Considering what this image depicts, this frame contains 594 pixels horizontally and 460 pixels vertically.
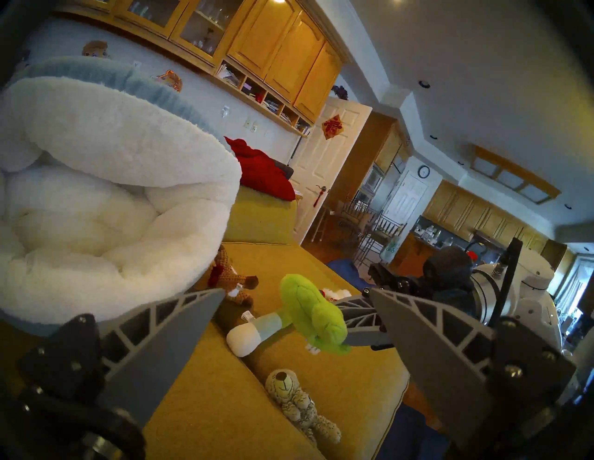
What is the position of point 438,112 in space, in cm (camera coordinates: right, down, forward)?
(206.9, -172.6, 298.0)

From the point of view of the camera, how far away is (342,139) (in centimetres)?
272.6

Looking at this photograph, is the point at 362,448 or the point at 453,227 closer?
the point at 362,448

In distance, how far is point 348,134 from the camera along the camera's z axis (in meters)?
2.68

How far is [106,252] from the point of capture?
0.33 metres

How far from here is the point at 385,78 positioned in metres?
2.84

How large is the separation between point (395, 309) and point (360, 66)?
122.93 inches

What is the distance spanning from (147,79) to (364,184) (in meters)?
3.93

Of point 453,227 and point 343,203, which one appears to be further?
point 453,227

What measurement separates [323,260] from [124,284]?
312.9 cm

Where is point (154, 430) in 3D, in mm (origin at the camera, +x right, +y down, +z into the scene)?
(-164, 231, 203)

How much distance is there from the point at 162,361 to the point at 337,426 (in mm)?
416

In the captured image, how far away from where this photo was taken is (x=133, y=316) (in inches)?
2.68

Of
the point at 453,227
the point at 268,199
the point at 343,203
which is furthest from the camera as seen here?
the point at 453,227

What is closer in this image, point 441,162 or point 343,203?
point 343,203

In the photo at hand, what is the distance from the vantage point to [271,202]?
95.5cm

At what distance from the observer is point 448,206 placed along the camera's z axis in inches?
181.66

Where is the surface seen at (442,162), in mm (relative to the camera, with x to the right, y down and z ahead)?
(3016, -1417, 4369)

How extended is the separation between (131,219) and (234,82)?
182.1 cm

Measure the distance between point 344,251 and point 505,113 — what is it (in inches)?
118.49

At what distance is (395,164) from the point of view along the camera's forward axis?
14.411 ft

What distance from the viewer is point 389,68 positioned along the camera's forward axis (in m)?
2.61

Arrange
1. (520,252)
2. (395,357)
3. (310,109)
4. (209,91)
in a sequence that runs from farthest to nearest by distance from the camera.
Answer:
1. (310,109)
2. (209,91)
3. (395,357)
4. (520,252)
